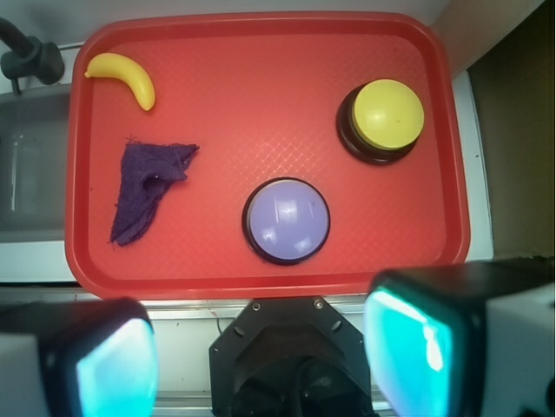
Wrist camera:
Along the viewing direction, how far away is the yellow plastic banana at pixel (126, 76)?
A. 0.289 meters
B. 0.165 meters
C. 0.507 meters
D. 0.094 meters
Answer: A
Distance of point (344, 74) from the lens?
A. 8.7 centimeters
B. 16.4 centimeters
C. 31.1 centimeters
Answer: C
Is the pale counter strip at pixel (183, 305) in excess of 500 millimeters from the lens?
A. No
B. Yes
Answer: A
